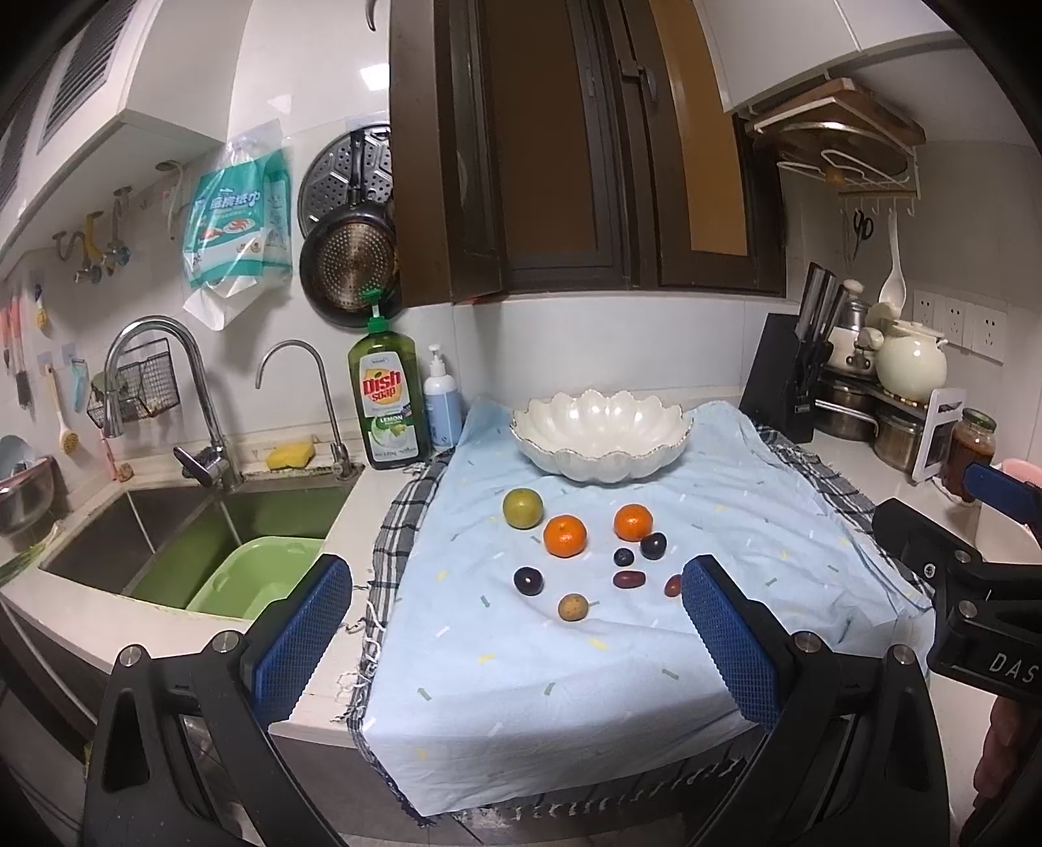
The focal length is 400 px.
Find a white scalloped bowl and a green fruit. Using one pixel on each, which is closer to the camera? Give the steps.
White scalloped bowl: at (591, 436), depth ≈ 68.9 cm
Green fruit: at (522, 507), depth ≈ 45.6 cm
Depths: 45.6 < 68.9
Closer: green fruit
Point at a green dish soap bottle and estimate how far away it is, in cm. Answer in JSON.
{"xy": [381, 363], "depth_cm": 58.4}
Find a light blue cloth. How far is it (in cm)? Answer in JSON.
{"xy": [493, 701], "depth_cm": 25.5}
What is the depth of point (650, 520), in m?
0.425
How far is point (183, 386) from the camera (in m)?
0.666
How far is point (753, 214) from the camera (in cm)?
68.3
